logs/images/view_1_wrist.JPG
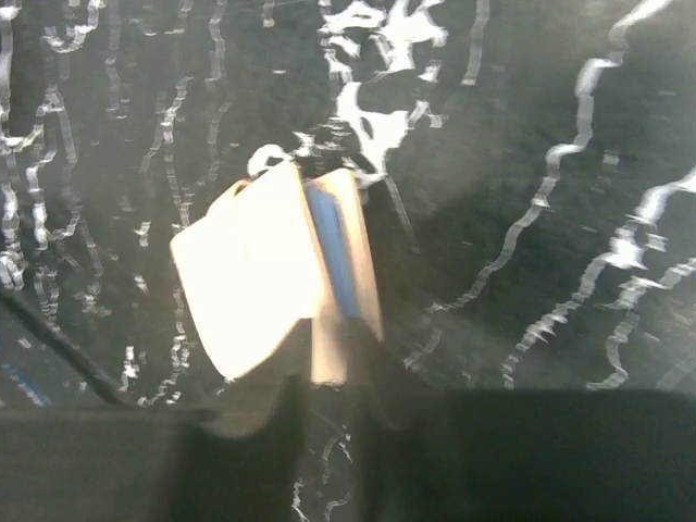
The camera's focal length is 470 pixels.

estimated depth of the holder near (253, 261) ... 7 inches
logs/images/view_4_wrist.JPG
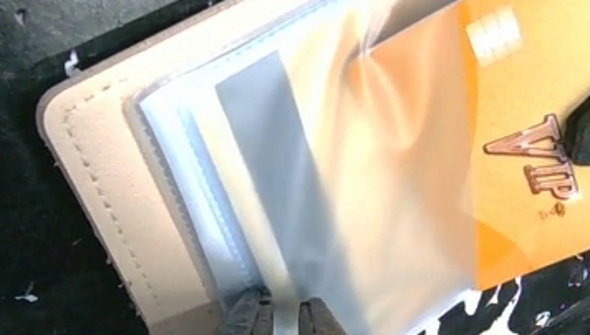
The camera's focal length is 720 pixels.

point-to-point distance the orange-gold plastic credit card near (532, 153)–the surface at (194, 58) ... 3 inches
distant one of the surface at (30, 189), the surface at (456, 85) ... The surface at (456, 85)
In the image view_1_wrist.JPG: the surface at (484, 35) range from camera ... 6 inches
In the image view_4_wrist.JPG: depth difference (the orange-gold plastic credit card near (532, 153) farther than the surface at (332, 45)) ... 1 inch
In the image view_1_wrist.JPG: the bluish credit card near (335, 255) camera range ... 6 inches
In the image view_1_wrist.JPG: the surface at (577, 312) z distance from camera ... 6 inches
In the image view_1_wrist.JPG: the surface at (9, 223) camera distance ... 13 inches
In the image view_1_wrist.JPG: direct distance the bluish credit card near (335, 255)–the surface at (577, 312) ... 3 inches
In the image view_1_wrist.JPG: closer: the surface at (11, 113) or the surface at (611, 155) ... The surface at (611, 155)
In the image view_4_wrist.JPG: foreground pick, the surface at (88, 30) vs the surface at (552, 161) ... The surface at (88, 30)
